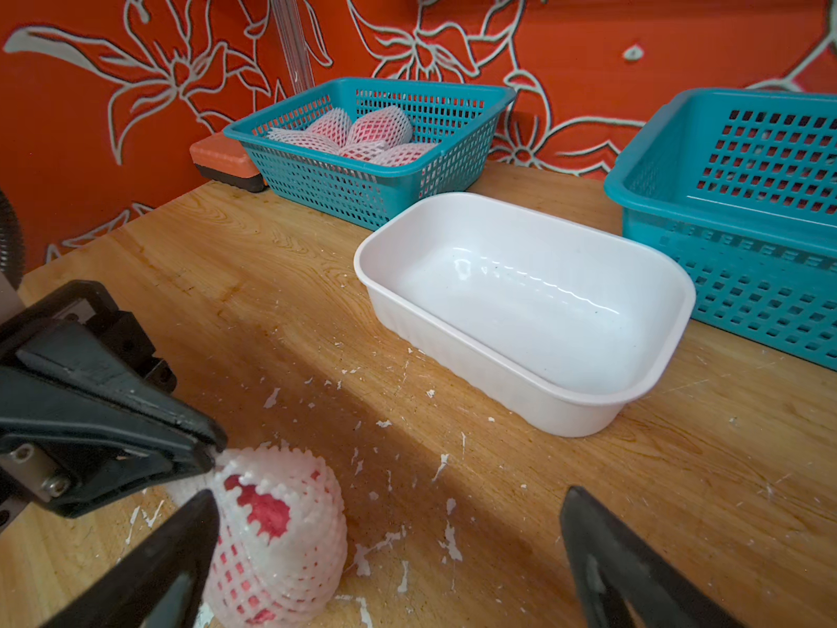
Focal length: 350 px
1. how much to nudge the hand left or right for the white tub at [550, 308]
Answer in a sentence.
The arm's lateral step to align the jaws with the white tub is 15.1 cm right.
2. After a 50 cm push forward along its pointing axis, is the end effector still shy of the white tub? Yes or no?
no
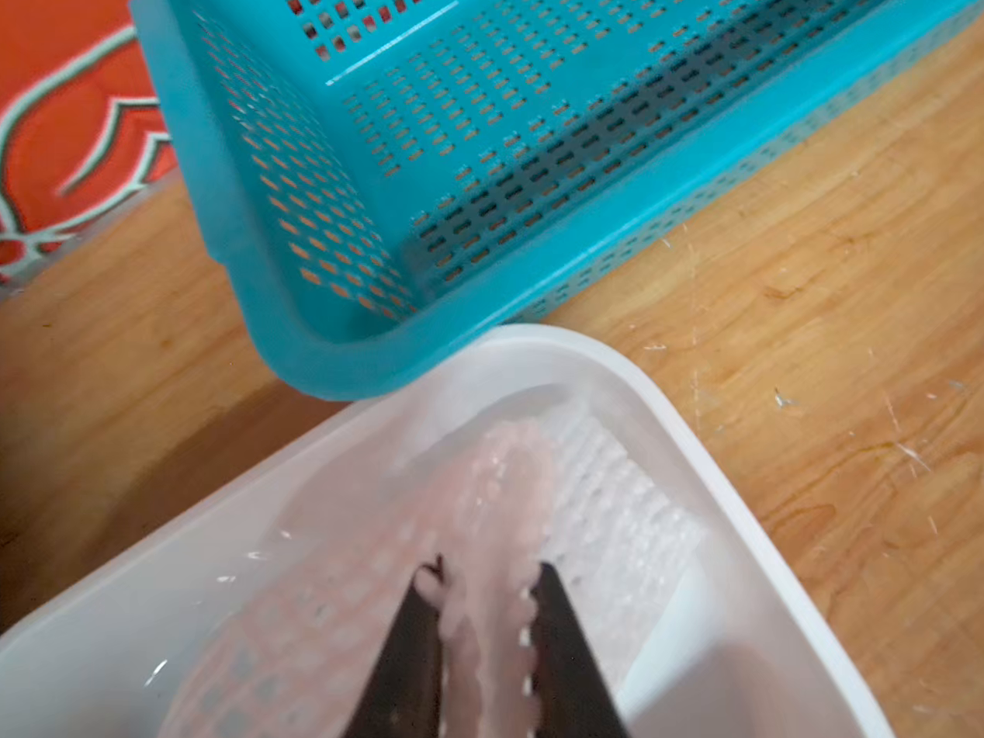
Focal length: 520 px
3. how much to nudge the hand left or right for the teal basket at [459, 94]
Answer in a sentence.
The arm's lateral step to align the jaws with the teal basket at [459, 94] is 1.5 cm left.
4. After a 60 cm push forward along its pointing axis, is the end effector still shy of the teal basket at [459, 94]? Yes or no?
no
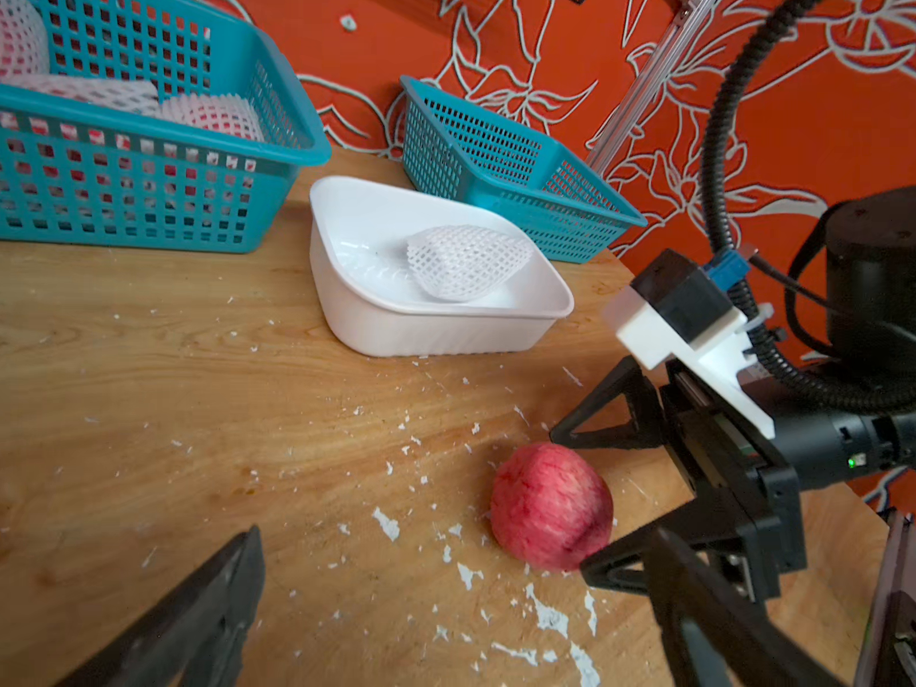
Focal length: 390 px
5. how much to nudge the hand left or right for the white tray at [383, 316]
Answer in a sentence.
The arm's lateral step to align the jaws with the white tray is 5.1 cm left.
6. After a 7 cm push forward along its pointing axis, is the end effector still shy of the white tray? Yes or no?
yes
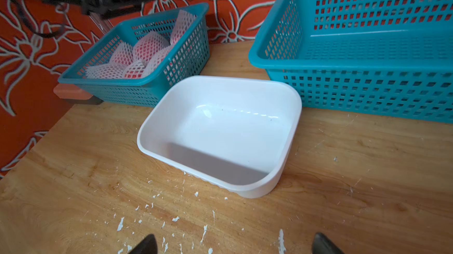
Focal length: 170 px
7. how much to nudge the hand left or right for the white tray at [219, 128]
Answer in a sentence.
The arm's lateral step to align the jaws with the white tray is 3.4 cm left.
8. After a 10 cm push forward along its pointing axis, is the end effector still shy of the white tray? Yes or no?
yes
